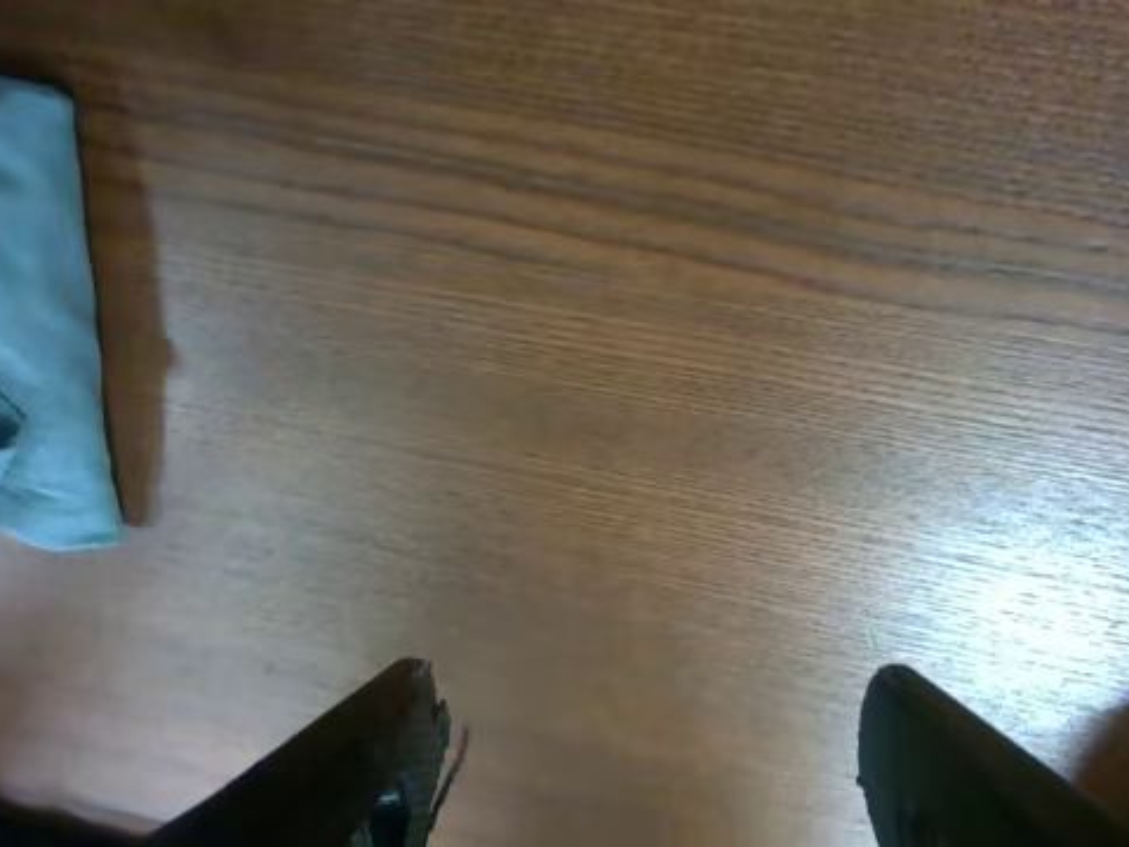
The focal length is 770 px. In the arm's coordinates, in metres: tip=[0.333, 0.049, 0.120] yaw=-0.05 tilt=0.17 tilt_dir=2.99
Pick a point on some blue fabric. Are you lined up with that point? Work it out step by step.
Blue fabric: at (5, 443)
Spot straight below the gripper: (730, 361)
Gap right in the image ~ -0.221 m
Gap up in the image ~ -0.031 m
Image right, in the arm's axes = (cos(yaw), sin(yaw)) = (cos(-0.05), sin(-0.05)) = (0.999, -0.050)
Image up, in the arm's axes = (-sin(yaw), cos(yaw)) = (0.050, 0.999)
Move = gap right * image right + gap up * image up = -0.221 * (0.999, -0.050) + (-0.031) * (0.050, 0.999) = (-0.222, -0.020) m
New position = tip + move = (0.333, 0.049) + (-0.222, -0.020) = (0.111, 0.029) m
Distance to move = sqrt((-0.222)**2 + (-0.020)**2) = 0.223 m
Lined up (within 0.02 m)? 0.223 >= 0.02, so no
